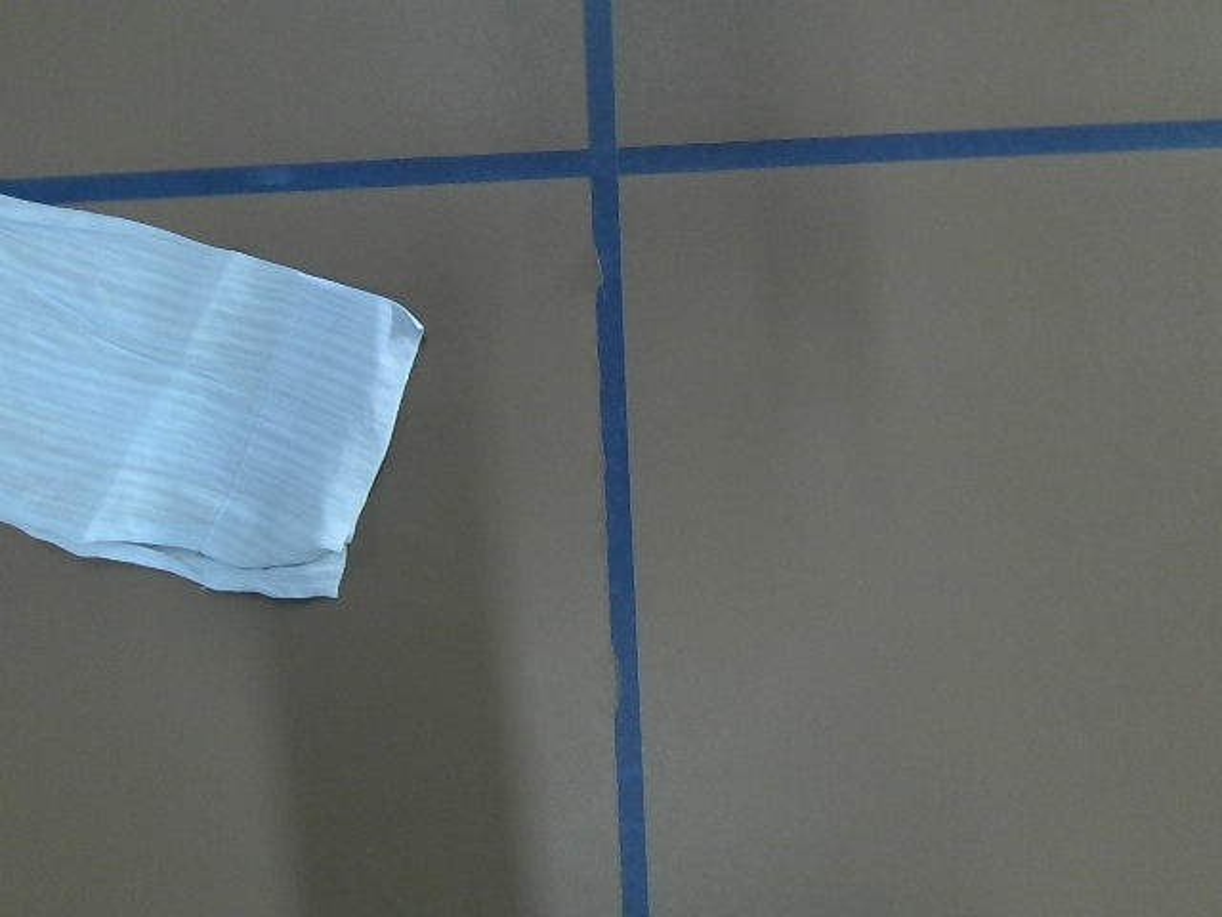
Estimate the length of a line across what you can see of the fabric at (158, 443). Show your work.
Physical size ≈ 12.2 cm
Opposite edges: (124, 560), (216, 249)
Apparent size = √((216 - 124)² + (560 - 249)²) = 324 px
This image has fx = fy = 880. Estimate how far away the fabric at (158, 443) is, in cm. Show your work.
Depth = focal length × physical size / apparent size = 880 × 12.2 / 324 = 33.1 cm
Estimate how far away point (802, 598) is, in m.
0.335
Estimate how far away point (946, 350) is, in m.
0.330
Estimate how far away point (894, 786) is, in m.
0.337
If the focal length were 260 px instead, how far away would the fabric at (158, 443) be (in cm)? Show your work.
Depth = focal length × physical size / apparent size = 260 × 12.2 / 324 = 9.8 cm
